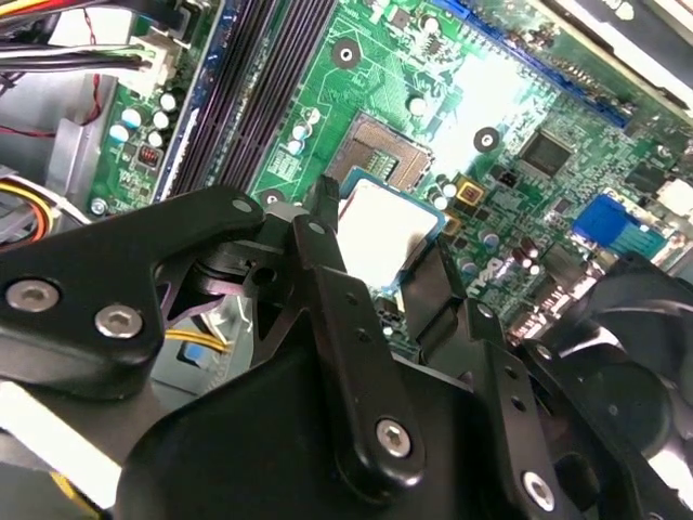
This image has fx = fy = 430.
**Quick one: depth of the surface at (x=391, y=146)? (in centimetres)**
Approximately 19.8 cm.

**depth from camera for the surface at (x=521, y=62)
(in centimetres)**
Roughly 18.3 cm from the viewpoint.

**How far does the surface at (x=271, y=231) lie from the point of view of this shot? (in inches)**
Roughly 4.5 in.

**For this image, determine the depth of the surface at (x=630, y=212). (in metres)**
It's 0.213 m away.

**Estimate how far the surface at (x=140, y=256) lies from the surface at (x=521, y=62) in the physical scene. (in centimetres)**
I'd say 17.6 cm.

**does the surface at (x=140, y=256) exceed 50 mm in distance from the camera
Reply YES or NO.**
YES

